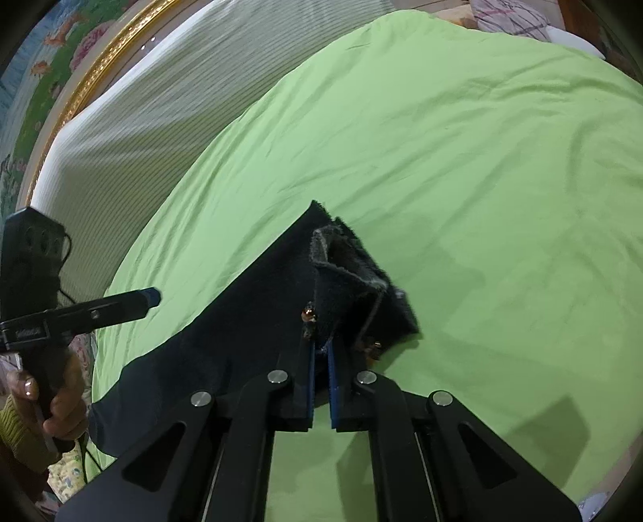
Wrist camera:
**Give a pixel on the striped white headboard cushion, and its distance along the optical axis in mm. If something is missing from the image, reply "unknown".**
(160, 100), 394 millimetres

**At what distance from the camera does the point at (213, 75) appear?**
400 millimetres

